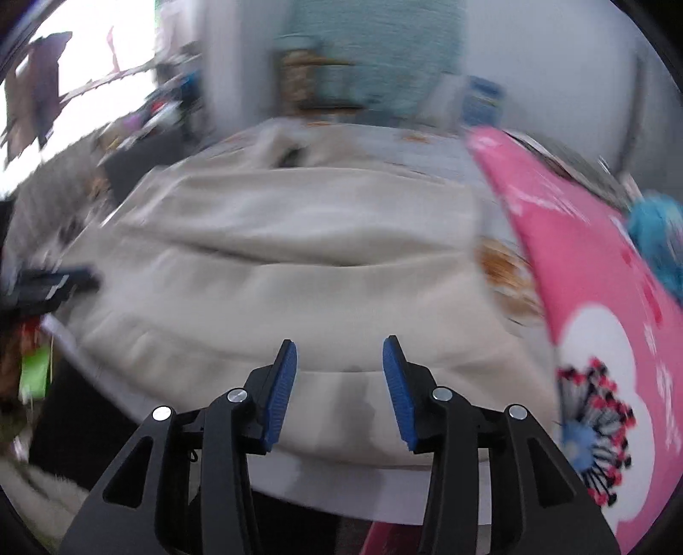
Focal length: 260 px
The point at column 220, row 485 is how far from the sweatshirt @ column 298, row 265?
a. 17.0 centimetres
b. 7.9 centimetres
a.
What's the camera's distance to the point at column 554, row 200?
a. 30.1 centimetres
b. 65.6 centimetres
a.
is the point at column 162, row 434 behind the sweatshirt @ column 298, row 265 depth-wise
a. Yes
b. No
b.
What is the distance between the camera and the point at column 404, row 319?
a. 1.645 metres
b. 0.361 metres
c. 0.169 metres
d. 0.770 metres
c.
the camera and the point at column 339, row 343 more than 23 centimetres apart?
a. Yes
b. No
b.
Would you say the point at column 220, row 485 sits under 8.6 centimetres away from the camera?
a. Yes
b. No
a.
